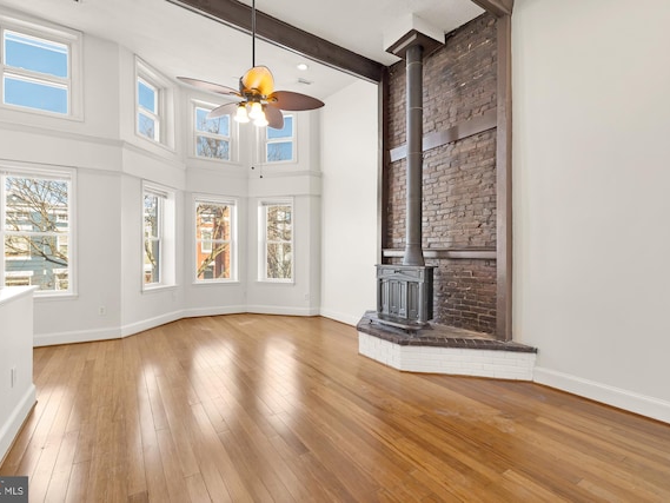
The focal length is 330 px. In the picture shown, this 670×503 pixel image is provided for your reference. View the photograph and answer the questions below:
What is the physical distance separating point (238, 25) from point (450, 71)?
2.62 meters

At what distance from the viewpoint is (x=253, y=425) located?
231 cm

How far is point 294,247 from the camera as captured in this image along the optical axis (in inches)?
248

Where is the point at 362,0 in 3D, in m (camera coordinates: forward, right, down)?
(3.73, 0.30, -2.84)

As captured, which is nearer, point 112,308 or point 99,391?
point 99,391

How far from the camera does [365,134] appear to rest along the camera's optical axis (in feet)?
17.9

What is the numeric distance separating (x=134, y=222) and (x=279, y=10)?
3.50 metres

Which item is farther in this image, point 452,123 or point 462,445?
point 452,123

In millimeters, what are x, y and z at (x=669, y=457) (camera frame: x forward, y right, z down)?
(2082, 2042, 1262)

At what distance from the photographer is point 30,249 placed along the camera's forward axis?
416cm

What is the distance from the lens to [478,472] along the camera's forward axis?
1878 millimetres

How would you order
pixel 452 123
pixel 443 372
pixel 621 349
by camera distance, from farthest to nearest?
pixel 452 123
pixel 443 372
pixel 621 349

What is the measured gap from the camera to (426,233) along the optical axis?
4422mm

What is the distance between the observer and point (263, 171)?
6.42m

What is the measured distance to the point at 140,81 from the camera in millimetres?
5123

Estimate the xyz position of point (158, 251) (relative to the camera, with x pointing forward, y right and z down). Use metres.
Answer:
(5.64, -3.11, 0.00)

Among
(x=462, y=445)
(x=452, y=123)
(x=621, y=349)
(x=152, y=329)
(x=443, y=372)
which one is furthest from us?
(x=152, y=329)

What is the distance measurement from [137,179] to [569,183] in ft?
17.8

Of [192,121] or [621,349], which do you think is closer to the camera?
[621,349]

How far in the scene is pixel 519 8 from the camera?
11.3 feet

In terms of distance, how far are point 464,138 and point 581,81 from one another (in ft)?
3.82

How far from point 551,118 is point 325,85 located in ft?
12.2

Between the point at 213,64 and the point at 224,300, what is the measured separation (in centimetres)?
405
